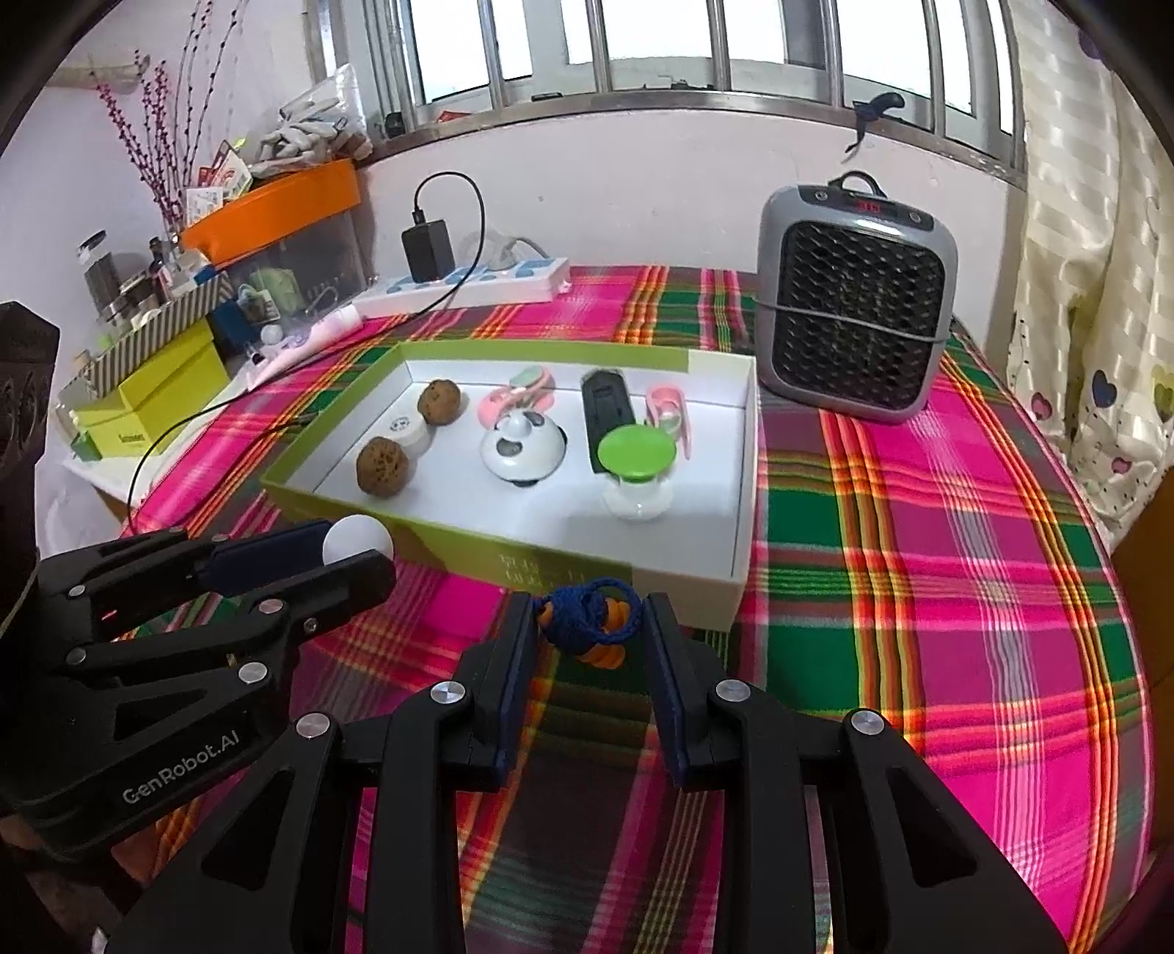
If someone looked at this image through the back of the sheet, on which side of the grey heater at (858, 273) would they see the green lid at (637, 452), left or right?
A) left B) right
=> B) right
If the grey heater is dragged toward the green lid, which side of the grey heater trails, left or right?
A) left B) right
=> B) right
